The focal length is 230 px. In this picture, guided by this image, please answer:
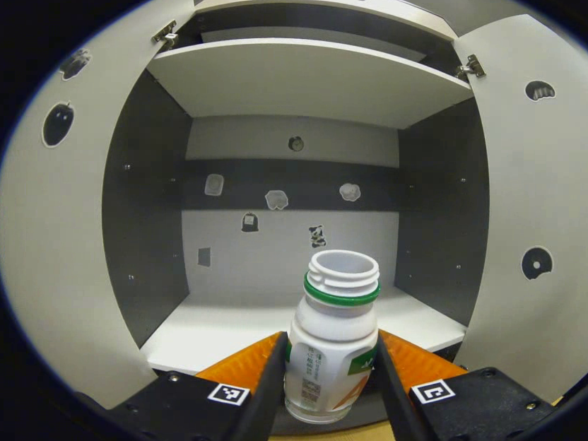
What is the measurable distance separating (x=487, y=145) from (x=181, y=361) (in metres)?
0.526

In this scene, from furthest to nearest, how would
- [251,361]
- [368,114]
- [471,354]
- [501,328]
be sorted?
1. [368,114]
2. [471,354]
3. [501,328]
4. [251,361]

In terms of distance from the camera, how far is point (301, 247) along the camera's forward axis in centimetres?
47.6

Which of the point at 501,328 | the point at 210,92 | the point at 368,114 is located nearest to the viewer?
the point at 501,328

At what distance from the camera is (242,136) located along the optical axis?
449mm

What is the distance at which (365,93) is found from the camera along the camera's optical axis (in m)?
0.328

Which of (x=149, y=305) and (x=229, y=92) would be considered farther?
(x=229, y=92)

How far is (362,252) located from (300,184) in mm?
220

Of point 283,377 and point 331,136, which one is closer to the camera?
point 283,377

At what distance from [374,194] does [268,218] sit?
0.242 m

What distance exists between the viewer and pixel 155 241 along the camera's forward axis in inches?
12.88

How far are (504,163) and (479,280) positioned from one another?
19.4 centimetres

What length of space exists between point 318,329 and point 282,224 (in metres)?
0.377

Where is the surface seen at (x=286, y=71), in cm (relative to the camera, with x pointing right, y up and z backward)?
(-2.3, 26.0, -27.7)

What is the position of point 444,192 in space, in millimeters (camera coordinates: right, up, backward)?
(261, 59, -332)

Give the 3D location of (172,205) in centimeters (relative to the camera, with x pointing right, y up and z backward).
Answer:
(-24.0, 3.4, -39.6)

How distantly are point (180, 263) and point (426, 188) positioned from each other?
53.0cm

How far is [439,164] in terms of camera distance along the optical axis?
34.0 centimetres

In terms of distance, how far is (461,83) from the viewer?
0.219m

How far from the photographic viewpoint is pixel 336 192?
0.475 meters

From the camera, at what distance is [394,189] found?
19.14 inches

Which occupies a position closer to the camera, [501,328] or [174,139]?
[501,328]

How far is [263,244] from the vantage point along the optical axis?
1.533 feet
